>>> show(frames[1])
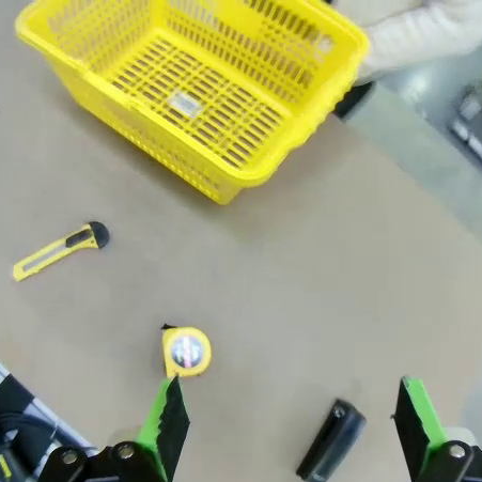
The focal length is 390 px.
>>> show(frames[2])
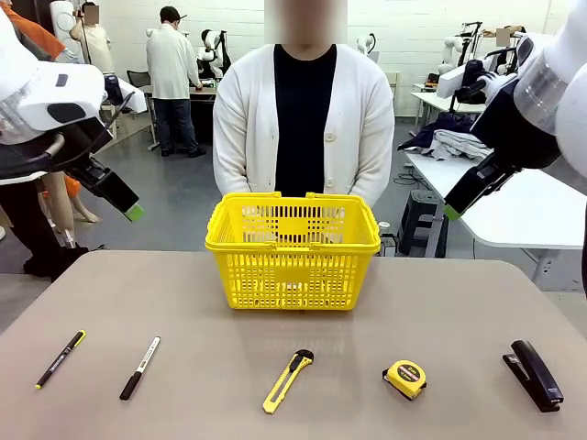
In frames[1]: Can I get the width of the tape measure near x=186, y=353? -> The tape measure near x=186, y=353: about 5.9 centimeters.
